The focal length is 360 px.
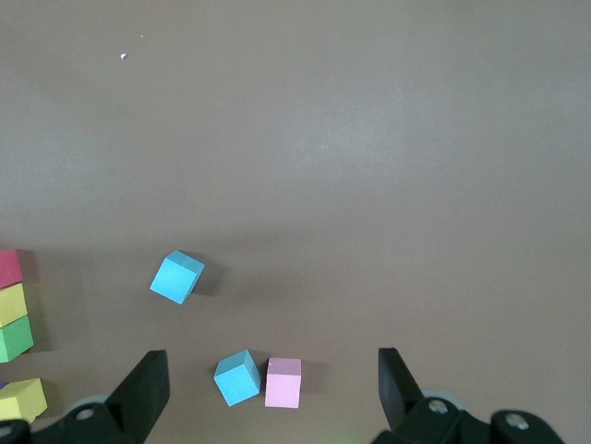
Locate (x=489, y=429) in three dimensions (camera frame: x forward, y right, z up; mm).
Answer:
(98, 53, -57)

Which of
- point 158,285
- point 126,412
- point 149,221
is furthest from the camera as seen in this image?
point 149,221

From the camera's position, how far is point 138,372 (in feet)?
0.429

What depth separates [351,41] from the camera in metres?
0.599

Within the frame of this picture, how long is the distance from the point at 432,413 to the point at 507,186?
64.1 centimetres

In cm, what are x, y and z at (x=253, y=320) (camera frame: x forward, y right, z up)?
(66.1, -8.2, -17.9)

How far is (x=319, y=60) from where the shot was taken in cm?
60.2

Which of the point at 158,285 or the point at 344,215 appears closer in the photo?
the point at 158,285

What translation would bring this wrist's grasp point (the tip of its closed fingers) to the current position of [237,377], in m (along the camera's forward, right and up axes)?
(0.452, -0.093, -0.207)

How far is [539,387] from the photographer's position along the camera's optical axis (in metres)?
0.683

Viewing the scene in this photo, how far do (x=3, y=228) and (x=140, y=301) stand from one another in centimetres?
27.4

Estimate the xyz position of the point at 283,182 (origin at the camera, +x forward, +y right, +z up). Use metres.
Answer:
(0.629, -0.026, 0.072)

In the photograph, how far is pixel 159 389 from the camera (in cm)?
14.1

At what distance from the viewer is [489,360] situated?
0.675 metres

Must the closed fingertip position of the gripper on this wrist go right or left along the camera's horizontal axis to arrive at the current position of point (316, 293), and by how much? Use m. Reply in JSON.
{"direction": "right", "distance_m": 0.045}

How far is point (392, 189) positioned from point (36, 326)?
0.702 m

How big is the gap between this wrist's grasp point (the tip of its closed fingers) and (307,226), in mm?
479

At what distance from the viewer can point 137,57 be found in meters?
0.599

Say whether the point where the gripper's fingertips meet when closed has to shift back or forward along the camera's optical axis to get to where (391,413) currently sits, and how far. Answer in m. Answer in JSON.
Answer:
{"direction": "back", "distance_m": 0.040}

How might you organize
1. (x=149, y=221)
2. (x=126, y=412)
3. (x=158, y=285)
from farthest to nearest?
(x=149, y=221), (x=158, y=285), (x=126, y=412)

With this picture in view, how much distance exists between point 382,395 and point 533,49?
0.692 metres

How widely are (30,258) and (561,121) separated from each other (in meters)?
0.975

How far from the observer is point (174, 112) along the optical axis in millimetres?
611

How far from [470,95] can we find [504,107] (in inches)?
2.53

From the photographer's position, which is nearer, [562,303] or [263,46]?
[263,46]

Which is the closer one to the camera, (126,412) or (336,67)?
(126,412)

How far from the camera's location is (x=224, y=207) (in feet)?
2.078
